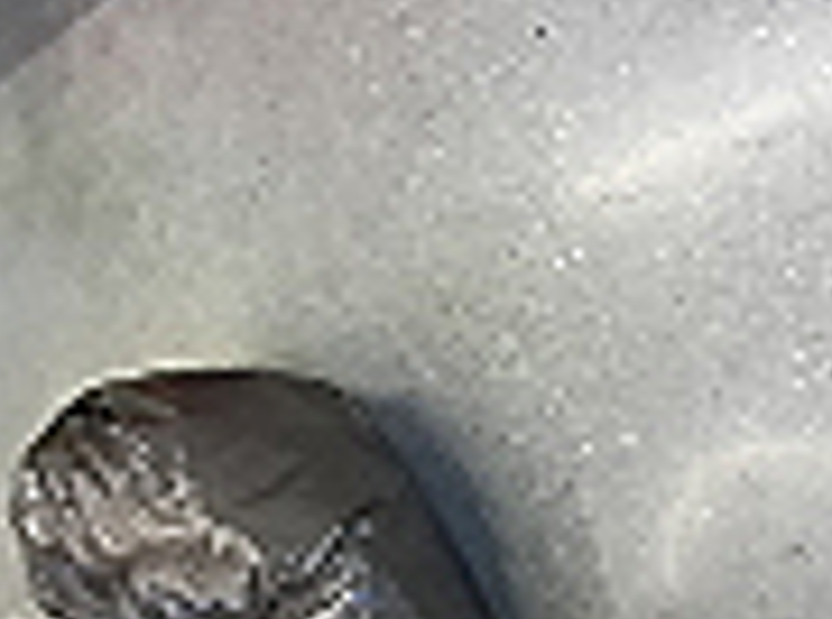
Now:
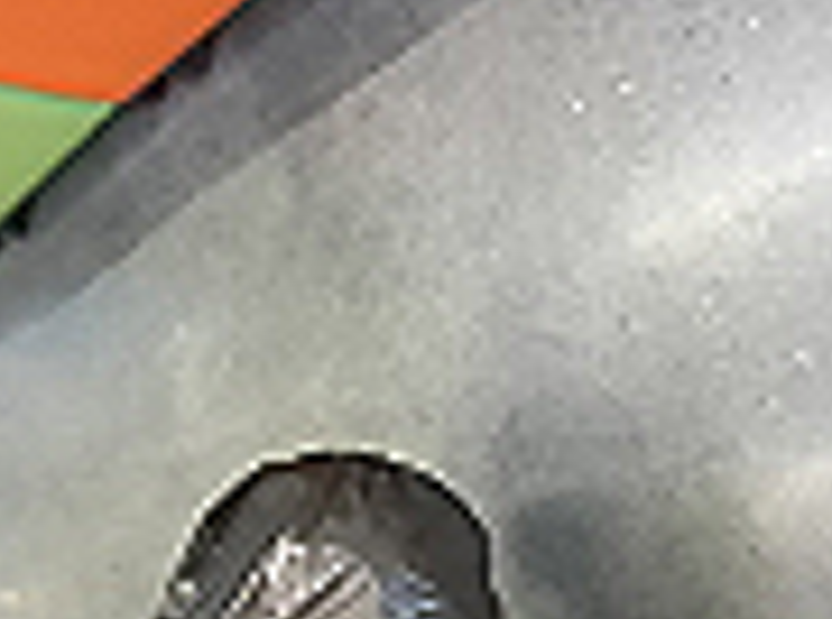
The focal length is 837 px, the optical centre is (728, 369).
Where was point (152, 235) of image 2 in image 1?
out of view
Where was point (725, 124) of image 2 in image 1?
[536, 95]
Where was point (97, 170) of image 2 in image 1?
out of view
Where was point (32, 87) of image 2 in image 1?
out of view
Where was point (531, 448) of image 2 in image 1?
hidden
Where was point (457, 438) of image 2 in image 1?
hidden
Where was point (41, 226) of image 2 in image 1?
out of view
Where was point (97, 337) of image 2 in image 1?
out of view
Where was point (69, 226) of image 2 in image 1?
out of view
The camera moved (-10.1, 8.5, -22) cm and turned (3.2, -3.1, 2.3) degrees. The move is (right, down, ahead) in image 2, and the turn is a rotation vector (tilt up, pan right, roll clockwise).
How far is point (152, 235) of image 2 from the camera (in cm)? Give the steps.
Same point in image 1: out of view, so can't triangulate
Depth: about 135.2 cm
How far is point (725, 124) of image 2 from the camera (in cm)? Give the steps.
Same point in image 1: (536, 95)
Lens distortion: small
Without the rotation = (536, 95) rotated by (-3.2, 3.1, -2.3) degrees = (576, 155)
Disparity in x = 576 - 725 = -149 px
Pixels from centre = 576 - 728 = -152 px
Depth = (focal length * move right - pixels from centre * move ahead) / disparity = (837 * (-10.1) - (-152) * (-22)) / (-149) = (-8453.7 - 3344) / (-149) = -11797.7 / (-149) = 79.2 cm
